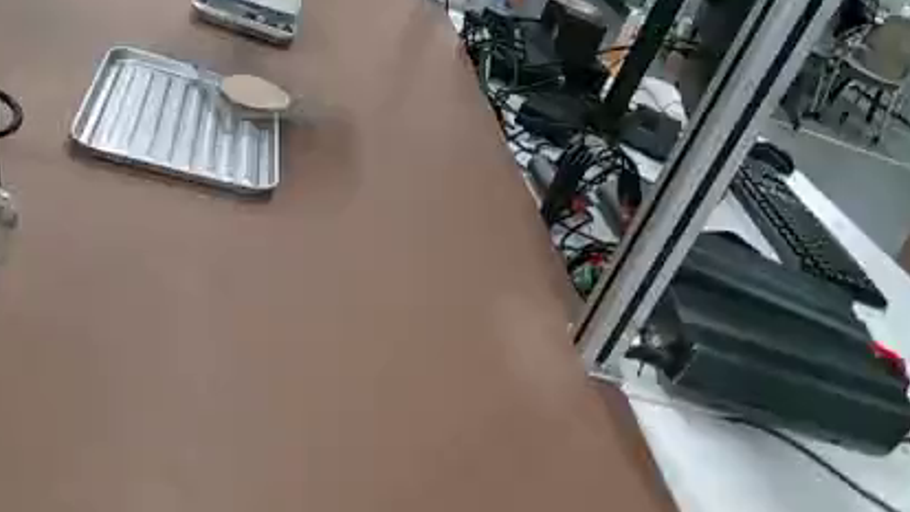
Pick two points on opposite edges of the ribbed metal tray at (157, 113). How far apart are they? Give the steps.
Physical size ≈ 20.2 cm
Opposite edges: (85, 93), (278, 147)
Size in the image = √((278 − 85)² + (147 − 93)²) = 200 px
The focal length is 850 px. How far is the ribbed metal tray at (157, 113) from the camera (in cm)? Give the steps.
Distance = focal length × physical size ÷ size in the image = 850 × 20.2 ÷ 200 = 85.8 cm
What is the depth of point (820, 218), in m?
1.400
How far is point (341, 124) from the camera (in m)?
1.046
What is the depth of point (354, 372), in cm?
64.6
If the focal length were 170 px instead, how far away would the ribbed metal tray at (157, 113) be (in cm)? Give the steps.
Distance = focal length × physical size ÷ size in the image = 170 × 20.2 ÷ 200 = 17.2 cm
